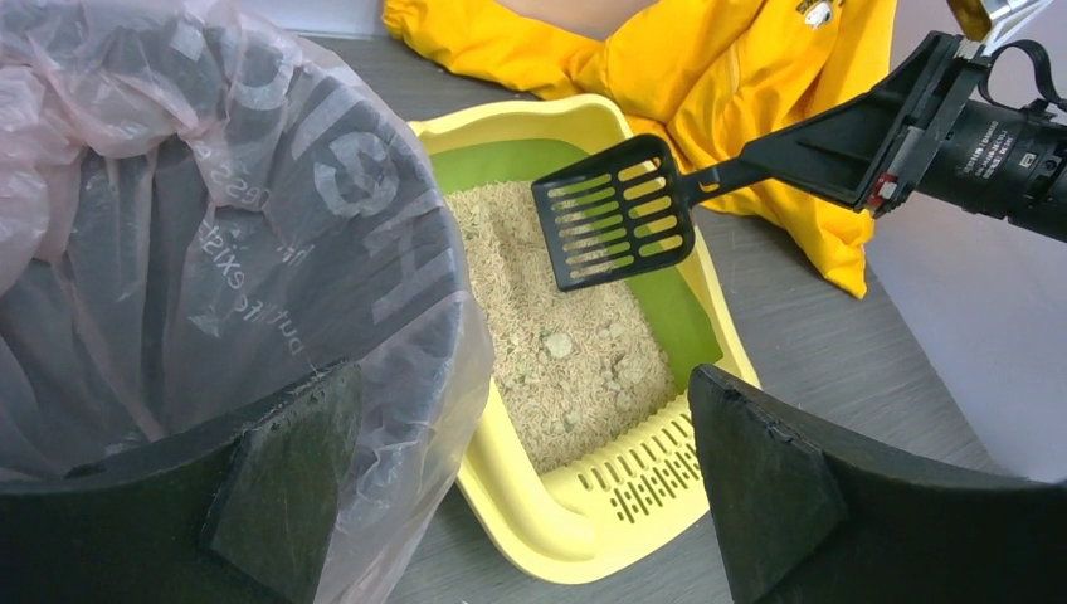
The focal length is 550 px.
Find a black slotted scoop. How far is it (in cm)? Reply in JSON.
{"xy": [617, 201], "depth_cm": 42.4}
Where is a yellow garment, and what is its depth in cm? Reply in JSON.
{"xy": [716, 69], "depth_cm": 62.4}
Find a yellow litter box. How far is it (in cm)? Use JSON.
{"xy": [575, 521], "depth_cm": 34.2}
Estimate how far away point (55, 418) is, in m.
0.274
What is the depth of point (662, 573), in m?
0.454
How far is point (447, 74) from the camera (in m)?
0.624
